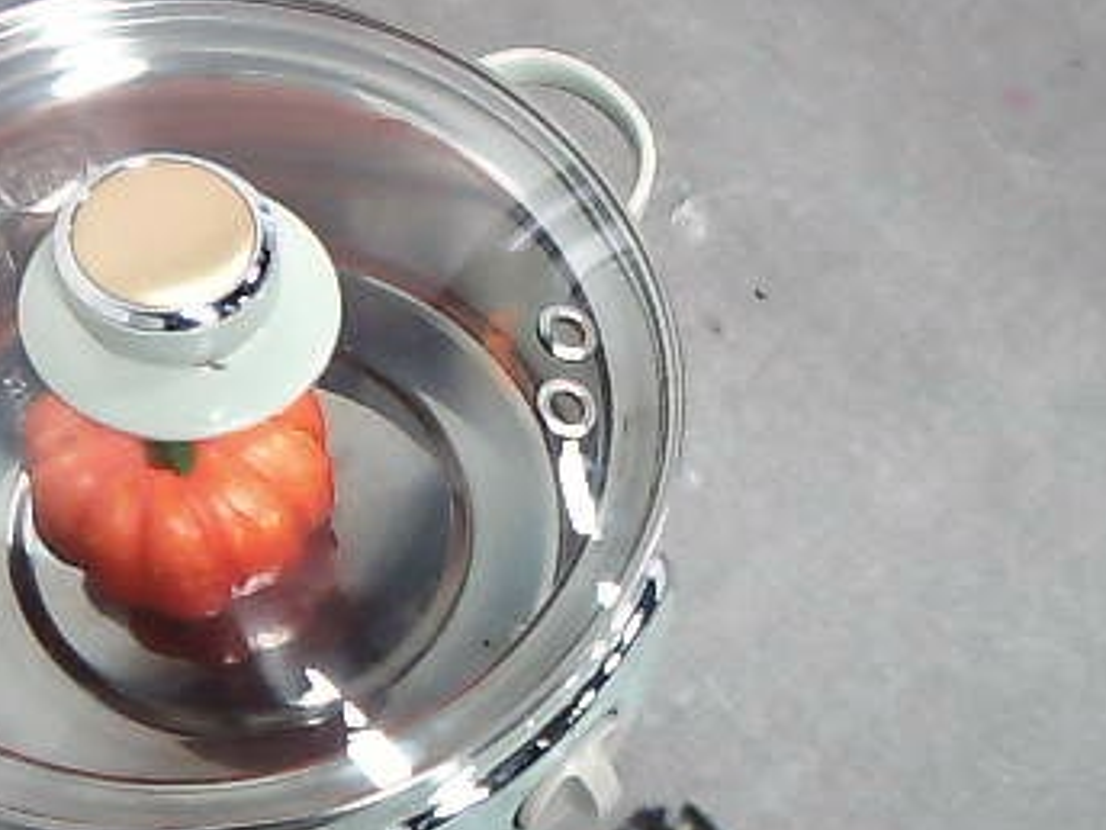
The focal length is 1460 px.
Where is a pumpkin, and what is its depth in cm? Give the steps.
Position in the image: (175, 529)
Edge pixels: (34, 509), (330, 505)
Span in the image = sqrt((330 - 34)^2 + (509 - 505)^2) = 296 px
Actual span: about 7.7 cm
Distance from the camera = focal length * actual span / span in the image = 1460 * 7.7 / 296 = 38.0 cm
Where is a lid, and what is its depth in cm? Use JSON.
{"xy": [162, 213], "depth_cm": 32.1}
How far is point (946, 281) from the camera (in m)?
0.58
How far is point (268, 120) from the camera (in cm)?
42.1
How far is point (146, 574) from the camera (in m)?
0.40
